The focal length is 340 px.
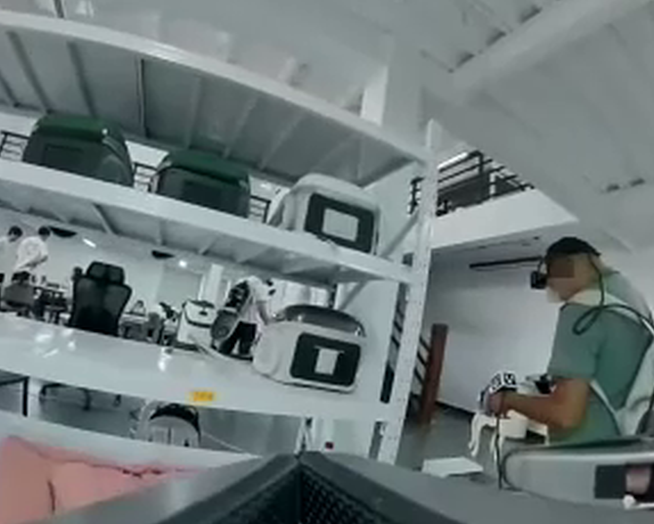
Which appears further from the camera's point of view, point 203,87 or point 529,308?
point 529,308

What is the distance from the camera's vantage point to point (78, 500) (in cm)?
48.0

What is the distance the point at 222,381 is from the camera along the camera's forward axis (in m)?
0.84

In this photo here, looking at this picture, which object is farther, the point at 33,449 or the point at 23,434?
the point at 23,434

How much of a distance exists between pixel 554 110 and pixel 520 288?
8.860 feet

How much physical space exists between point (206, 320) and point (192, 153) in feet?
13.93

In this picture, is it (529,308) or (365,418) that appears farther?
(529,308)

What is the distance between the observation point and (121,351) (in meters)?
0.89

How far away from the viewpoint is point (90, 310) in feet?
7.51

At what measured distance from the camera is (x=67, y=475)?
19.69 inches

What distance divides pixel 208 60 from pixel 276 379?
924 millimetres

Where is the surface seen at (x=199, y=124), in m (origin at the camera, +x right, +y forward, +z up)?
(-0.446, 1.126, 0.499)

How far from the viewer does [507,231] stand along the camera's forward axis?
3.48 meters

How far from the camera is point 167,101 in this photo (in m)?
0.99

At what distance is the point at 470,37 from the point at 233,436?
3.11 metres

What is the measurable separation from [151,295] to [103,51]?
5.82m

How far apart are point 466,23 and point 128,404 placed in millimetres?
3263

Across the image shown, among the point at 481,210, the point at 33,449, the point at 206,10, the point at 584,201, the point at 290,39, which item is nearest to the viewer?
the point at 33,449

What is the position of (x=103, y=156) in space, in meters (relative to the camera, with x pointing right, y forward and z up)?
(-0.618, 0.823, 0.306)

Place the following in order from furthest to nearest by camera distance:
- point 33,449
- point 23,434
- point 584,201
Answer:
point 584,201
point 23,434
point 33,449

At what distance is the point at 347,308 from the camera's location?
4.544 ft

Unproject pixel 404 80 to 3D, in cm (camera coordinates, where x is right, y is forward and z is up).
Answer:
(41.1, 165.8, 93.1)

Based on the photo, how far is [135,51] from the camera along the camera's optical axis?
0.72 metres
